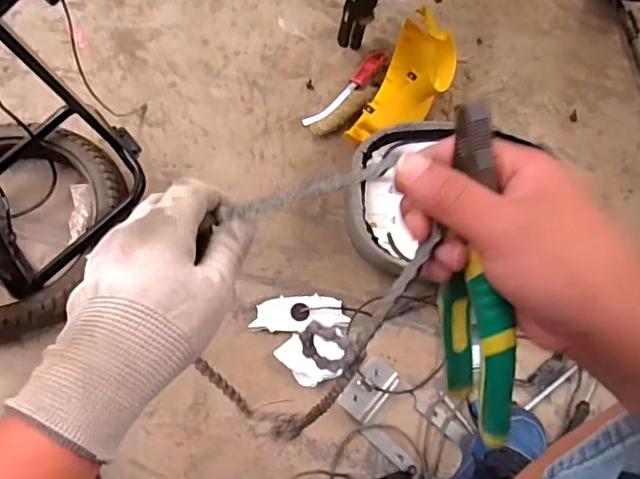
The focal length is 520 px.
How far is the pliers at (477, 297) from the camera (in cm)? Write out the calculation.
Opposite edges: (483, 105), (483, 439)
Physical span across the view ≈ 18.5 cm
Apparent span = 439 − 105 = 334 px
Distance from the camera = focal length × physical span ÷ apparent span = 520 × 18.5 ÷ 334 = 28.8 cm
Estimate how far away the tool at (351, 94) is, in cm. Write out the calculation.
Opposite edges: (313, 133), (389, 58)
Physical span across the view ≈ 20.7 cm
Apparent span = √((389 − 313)² + (133 − 58)²) = 107 px
Distance from the camera = focal length × physical span ÷ apparent span = 520 × 20.7 ÷ 107 = 100.6 cm
